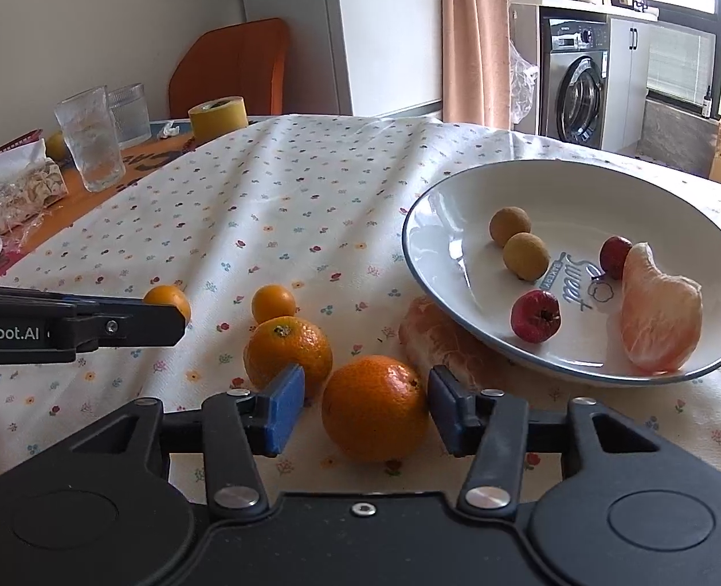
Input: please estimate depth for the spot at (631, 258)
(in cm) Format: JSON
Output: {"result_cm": 19.3}
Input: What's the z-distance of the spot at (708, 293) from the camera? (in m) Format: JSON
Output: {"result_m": 0.180}
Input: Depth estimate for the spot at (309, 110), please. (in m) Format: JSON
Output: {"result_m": 1.098}
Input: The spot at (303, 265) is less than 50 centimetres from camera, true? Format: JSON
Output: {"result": true}
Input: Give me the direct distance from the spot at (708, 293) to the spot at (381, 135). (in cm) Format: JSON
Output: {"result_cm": 38.6}
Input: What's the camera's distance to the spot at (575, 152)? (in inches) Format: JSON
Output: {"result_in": 15.3}
